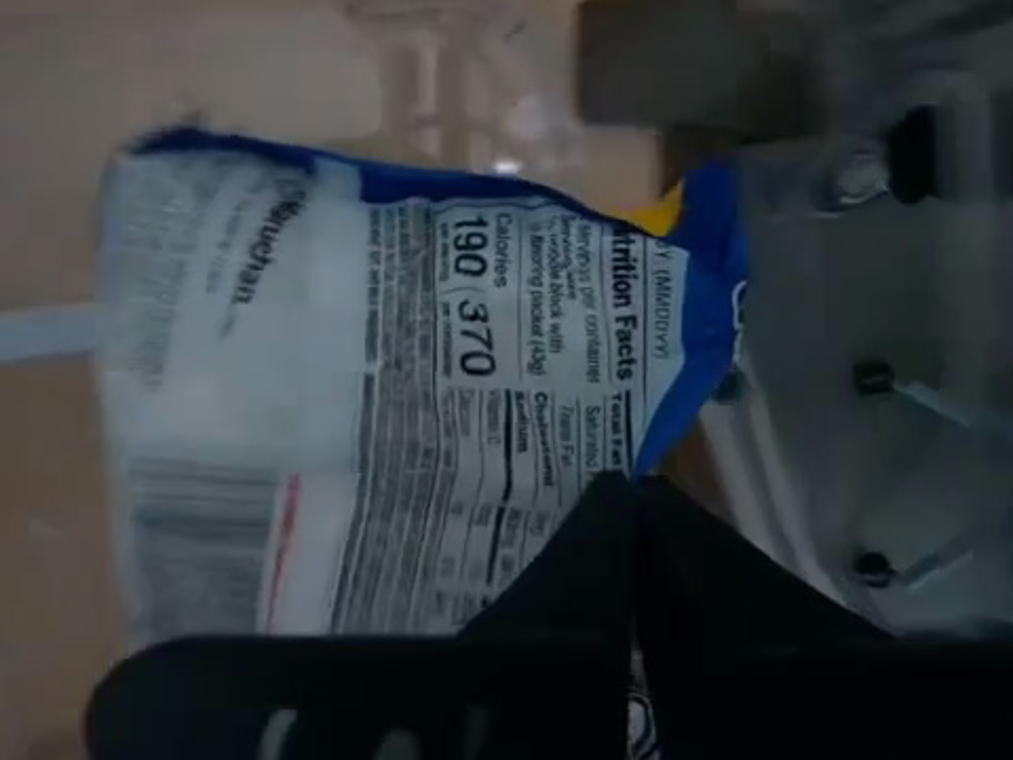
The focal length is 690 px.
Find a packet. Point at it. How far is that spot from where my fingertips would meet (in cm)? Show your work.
Where the fingertips would meet: pixel (636, 506), depth ≈ 11.0 cm
Packet: pixel (410, 345), depth ≈ 11.9 cm
Forward = object depth - fingertip depth = 11.9 - 11.0 = 0.9 cm
Right of the fingertips ≈ -3.8 cm
Down from the fingertips ≈ -2.6 cm
Total distance = sqrt(forward^2 + right^2 + down^2) = sqrt(0.9^2 + (-3.8)^2 + (-2.6)^2) = 4.7 cm
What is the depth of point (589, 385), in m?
0.120
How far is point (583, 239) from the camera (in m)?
0.120
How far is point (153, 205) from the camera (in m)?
0.116
